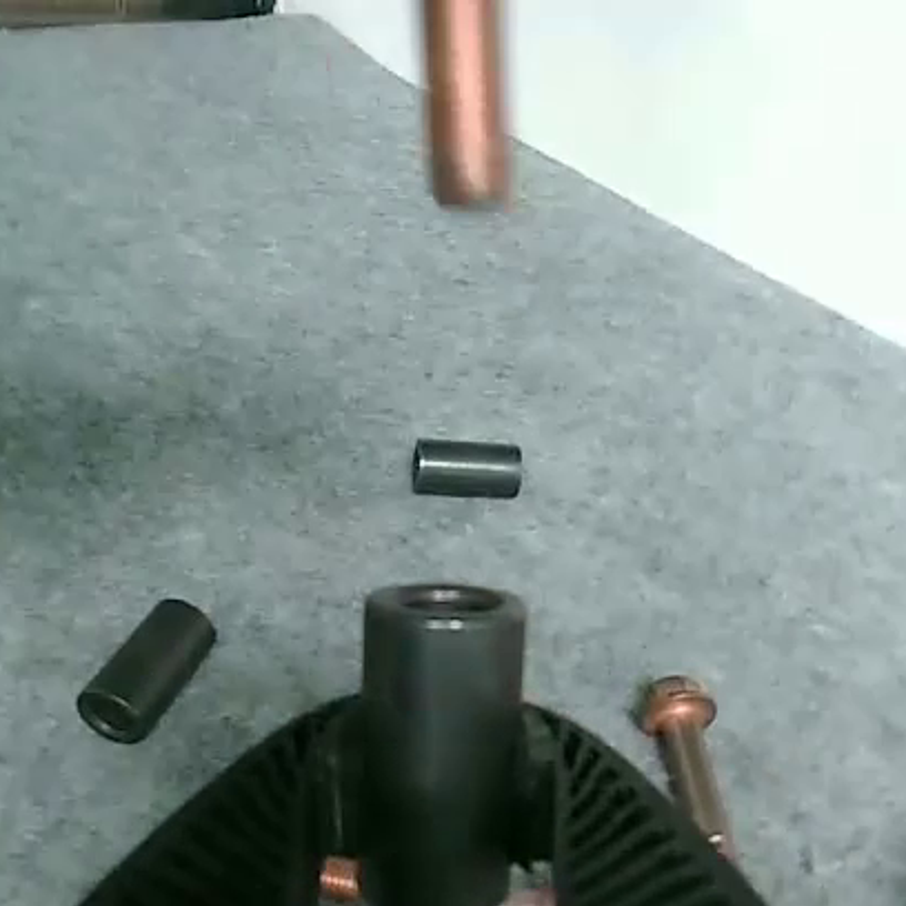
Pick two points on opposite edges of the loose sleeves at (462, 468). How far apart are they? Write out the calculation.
Physical size ≈ 3.6 cm
Opposite edges: (411, 465), (522, 472)
Size in the image = √((522 − 411)² + (472 − 465)²) = 111 px
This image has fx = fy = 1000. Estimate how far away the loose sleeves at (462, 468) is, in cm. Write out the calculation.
Distance = focal length × physical size / size in the image = 1000 × 3.6 / 111 = 32.4 cm
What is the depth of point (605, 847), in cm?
10.1
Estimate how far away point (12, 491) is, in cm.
28.8
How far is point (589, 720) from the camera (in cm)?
26.3
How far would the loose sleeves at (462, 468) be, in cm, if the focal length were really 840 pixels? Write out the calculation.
Distance = focal length × physical size / size in the image = 840 × 3.6 / 111 = 27.2 cm
